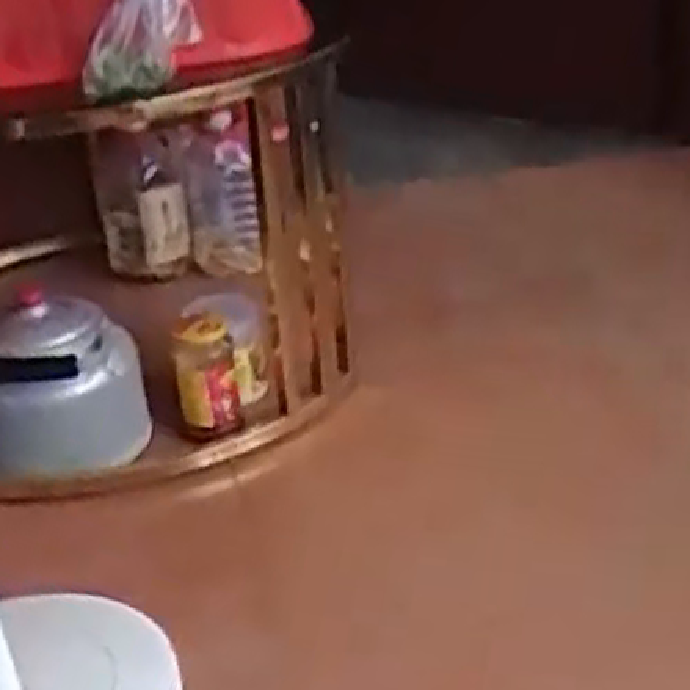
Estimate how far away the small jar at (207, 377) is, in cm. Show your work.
Edge pixels: (196, 314), (214, 438)
Actual span ~ 14.9 cm
Apparent span = sqrt((214 - 196)**2 + (438 - 314)**2) = 125 px
Focal length ~ 1180 px
Depth = focal length * actual span / apparent span = 1180 * 14.9 / 125 = 140.7 cm
